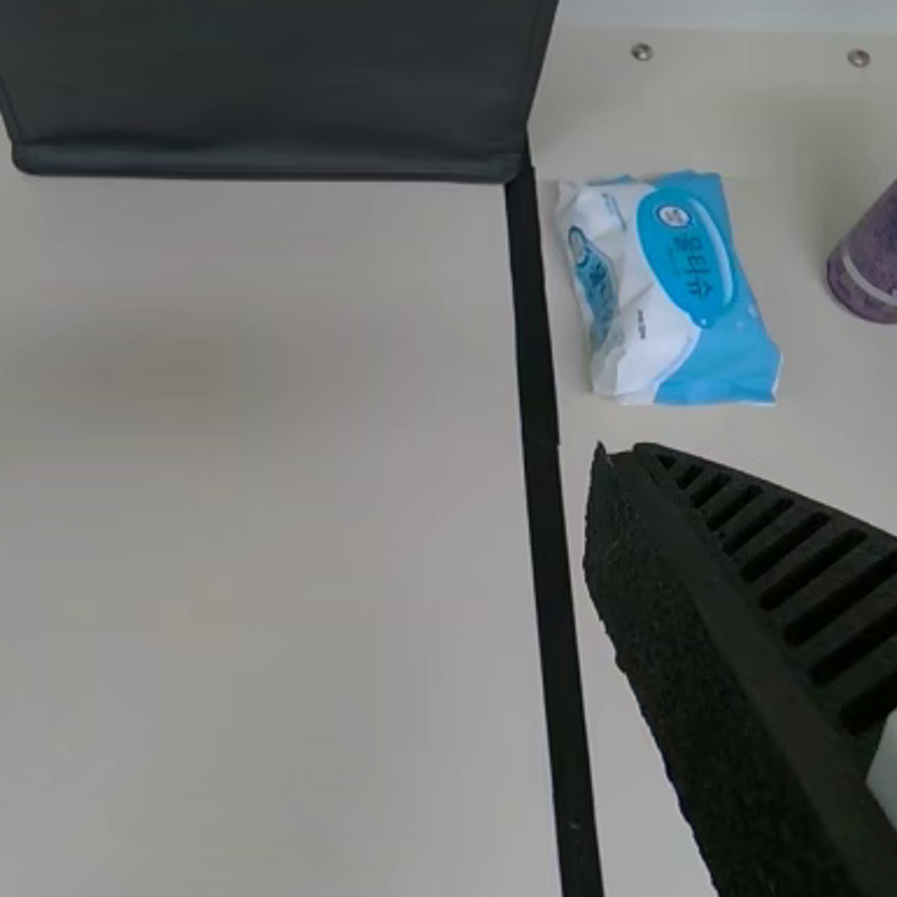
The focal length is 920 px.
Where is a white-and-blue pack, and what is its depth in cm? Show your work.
Location: (667, 299)
Endpoints: (647, 179), (692, 403)
Span in the image = √((692 - 647)² + (403 - 179)²) = 228 px
True span ≈ 12.0 cm
Depth = focal length · true span / span in the image = 920 · 12.0 / 228 = 48.4 cm
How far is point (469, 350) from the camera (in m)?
0.493
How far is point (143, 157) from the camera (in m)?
0.533
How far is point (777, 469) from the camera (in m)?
0.466
